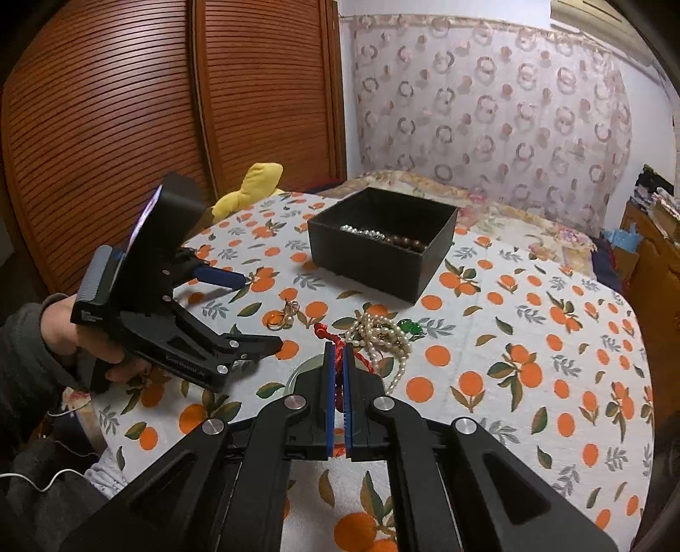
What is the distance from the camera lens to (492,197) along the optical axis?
1.724 meters

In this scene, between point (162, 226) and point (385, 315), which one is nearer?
point (162, 226)

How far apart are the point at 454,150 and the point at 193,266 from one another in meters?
2.086

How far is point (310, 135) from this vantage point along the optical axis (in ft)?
3.628

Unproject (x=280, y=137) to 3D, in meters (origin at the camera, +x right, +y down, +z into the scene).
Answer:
(-0.247, -0.635, 0.965)

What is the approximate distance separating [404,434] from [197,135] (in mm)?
985

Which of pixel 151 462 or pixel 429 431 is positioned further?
pixel 151 462

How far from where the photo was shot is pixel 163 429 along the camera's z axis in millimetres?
147

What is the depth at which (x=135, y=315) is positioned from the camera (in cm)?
12.6

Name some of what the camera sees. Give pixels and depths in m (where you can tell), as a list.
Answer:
- louvred wooden door (149,128): 0.540 m
- red braided cord (336,344)

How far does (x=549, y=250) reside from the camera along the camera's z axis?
812 millimetres

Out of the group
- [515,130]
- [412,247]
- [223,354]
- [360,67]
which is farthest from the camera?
[360,67]

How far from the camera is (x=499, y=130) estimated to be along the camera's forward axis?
1.389 metres

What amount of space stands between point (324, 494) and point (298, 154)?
1.233 metres

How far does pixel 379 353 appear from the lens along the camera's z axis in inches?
8.01

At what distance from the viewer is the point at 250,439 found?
62 mm

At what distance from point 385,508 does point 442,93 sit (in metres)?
2.223

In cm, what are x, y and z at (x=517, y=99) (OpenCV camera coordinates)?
(127.1, -132.6, 115.6)
